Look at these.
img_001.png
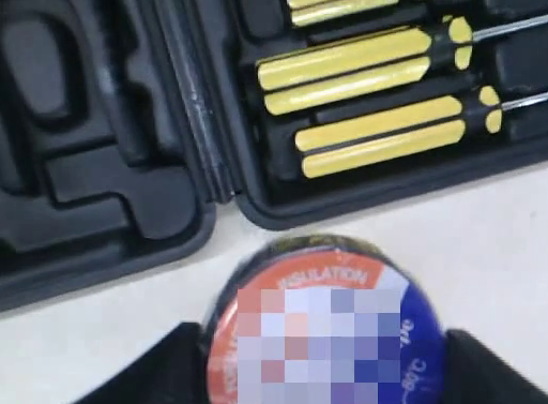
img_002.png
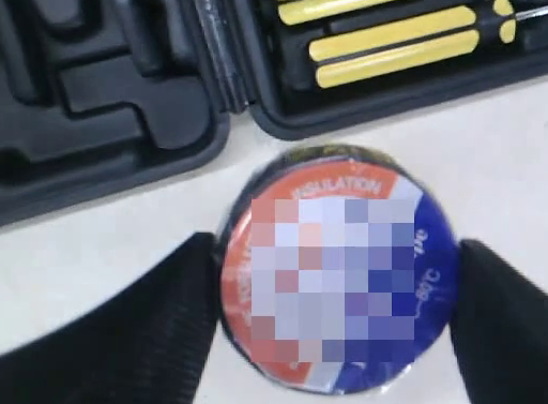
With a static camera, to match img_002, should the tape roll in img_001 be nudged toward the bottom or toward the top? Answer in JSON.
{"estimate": "toward the top"}
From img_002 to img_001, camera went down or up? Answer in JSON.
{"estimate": "up"}
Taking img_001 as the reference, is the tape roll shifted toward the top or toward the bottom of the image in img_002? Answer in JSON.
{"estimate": "toward the top"}
